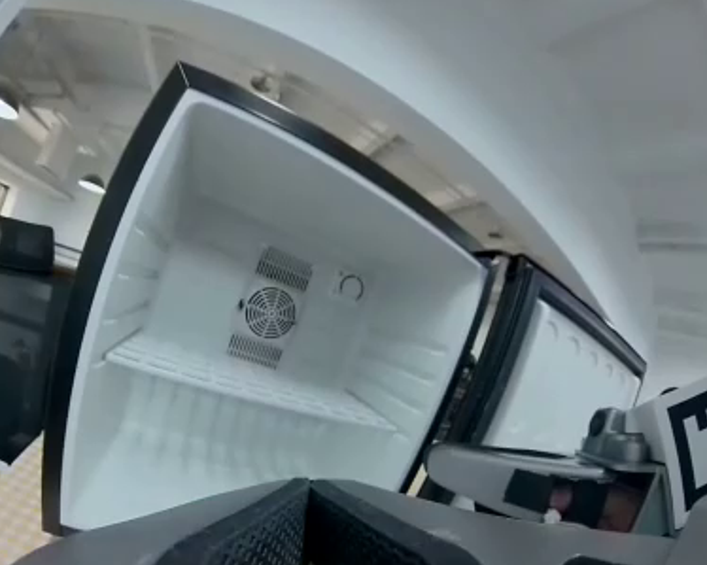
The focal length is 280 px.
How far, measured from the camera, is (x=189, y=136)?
0.23 meters

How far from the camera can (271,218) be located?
1.373 ft

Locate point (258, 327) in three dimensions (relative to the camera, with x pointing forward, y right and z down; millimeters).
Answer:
(413, -144, 67)

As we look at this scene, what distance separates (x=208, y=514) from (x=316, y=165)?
0.875 feet

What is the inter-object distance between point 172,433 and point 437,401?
39.5cm

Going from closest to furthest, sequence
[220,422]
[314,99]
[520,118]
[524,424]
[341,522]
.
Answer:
[341,522]
[524,424]
[220,422]
[520,118]
[314,99]

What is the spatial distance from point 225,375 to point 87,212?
187.83 inches

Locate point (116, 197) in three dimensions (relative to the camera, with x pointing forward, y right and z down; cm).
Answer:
(17.0, -17.0, -7.2)

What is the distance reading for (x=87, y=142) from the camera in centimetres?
273.8

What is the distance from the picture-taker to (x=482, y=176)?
1573 millimetres

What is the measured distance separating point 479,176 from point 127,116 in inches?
163.07

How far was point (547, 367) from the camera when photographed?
1.079 ft

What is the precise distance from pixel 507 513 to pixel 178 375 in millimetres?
273

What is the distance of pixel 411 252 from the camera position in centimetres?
37.8

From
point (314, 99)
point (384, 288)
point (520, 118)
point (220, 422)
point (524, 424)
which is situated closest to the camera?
point (524, 424)

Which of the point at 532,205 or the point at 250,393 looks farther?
the point at 532,205

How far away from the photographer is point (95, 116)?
2.71 meters

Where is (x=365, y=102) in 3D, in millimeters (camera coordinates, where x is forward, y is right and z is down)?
(1311, 78, -856)

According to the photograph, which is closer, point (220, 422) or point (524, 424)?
point (524, 424)

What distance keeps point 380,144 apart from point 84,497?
366.0 centimetres

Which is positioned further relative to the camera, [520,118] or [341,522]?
[520,118]

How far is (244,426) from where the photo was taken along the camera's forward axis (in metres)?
0.41

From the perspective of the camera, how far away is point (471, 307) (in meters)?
0.35
